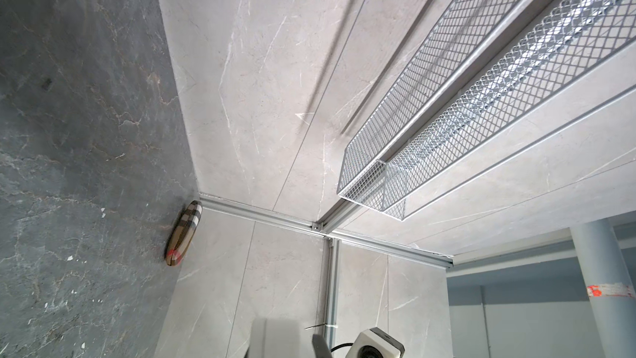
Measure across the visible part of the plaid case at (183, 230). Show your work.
Actual span ≈ 14.9 cm
Edge pixels: (170, 265), (196, 200)
Apparent span = √((196 - 170)² + (265 - 200)²) = 70 px
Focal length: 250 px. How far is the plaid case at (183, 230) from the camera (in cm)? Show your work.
Distance from the camera = focal length · actual span / apparent span = 250 · 14.9 / 70 = 53.2 cm
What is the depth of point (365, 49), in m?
0.325
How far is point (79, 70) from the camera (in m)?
0.191
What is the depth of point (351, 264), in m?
0.878
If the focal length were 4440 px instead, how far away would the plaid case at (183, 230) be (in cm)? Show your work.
Distance from the camera = focal length · actual span / apparent span = 4440 · 14.9 / 70 = 945.1 cm
